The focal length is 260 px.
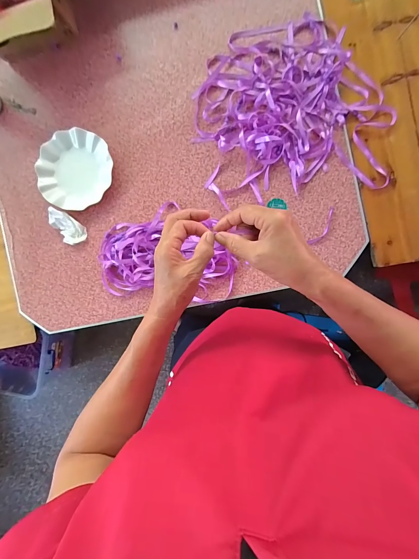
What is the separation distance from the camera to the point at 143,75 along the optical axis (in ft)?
2.005

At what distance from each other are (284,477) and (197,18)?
83.5 cm

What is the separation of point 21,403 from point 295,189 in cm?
171.5

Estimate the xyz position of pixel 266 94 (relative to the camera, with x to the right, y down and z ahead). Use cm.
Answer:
(12.2, -39.3, 55.9)

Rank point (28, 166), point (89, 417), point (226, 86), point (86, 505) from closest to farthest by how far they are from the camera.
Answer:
point (86, 505) < point (89, 417) < point (226, 86) < point (28, 166)

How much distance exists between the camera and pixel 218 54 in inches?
23.38

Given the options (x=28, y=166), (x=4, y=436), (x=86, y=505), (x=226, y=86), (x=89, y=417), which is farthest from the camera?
(x=4, y=436)

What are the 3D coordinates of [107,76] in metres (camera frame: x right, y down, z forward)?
(-0.239, -0.476, 0.617)

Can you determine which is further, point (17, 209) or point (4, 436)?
point (4, 436)

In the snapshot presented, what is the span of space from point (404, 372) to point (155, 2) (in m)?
0.876

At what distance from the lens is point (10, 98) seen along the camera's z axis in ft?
2.092

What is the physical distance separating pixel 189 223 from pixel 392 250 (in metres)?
0.491

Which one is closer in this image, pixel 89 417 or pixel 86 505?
pixel 86 505

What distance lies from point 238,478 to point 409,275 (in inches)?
47.95

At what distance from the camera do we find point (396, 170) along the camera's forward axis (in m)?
0.570

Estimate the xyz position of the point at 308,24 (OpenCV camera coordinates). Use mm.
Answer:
(215, -554, 571)

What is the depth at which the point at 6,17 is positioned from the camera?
1.680 ft

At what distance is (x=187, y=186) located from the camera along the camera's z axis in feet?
2.012

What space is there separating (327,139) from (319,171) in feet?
0.213

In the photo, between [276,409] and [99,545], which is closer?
[99,545]

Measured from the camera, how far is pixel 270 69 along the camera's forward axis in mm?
579

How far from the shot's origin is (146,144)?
0.620 metres

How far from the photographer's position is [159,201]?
0.620 meters
